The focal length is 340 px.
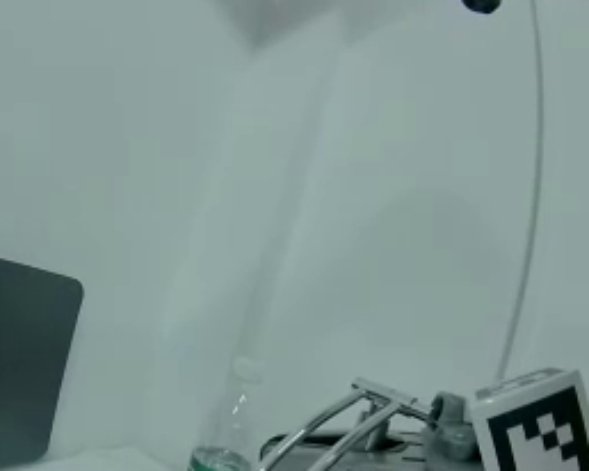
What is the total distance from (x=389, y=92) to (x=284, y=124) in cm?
22.2

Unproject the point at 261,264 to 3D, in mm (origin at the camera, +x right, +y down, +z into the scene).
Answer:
(-53, 45, 561)

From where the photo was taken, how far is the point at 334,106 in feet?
2.395

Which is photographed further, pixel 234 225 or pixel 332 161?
pixel 332 161

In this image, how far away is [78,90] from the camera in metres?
0.394

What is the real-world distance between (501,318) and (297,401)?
1.134 ft

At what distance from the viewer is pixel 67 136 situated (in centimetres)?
38.4

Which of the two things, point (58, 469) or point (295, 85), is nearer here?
point (58, 469)

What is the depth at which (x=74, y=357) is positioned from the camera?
39.0 cm

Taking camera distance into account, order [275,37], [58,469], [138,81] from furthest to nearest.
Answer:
[275,37] → [138,81] → [58,469]

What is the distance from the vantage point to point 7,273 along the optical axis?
10.81 inches

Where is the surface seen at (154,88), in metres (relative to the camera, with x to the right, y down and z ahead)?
(-0.199, -0.232, 0.507)

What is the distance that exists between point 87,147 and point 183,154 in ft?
0.602

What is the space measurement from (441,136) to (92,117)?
549 millimetres

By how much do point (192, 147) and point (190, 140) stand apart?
13mm

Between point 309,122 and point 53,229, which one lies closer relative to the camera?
point 53,229

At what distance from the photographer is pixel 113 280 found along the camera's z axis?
457 mm

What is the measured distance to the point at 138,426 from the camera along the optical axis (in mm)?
497

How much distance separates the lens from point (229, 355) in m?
0.513

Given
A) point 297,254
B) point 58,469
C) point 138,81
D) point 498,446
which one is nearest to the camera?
point 498,446

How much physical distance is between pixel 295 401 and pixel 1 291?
0.463 meters

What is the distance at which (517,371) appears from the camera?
1.457 feet

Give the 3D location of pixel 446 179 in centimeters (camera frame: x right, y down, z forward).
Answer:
(25.2, -10.1, 59.4)
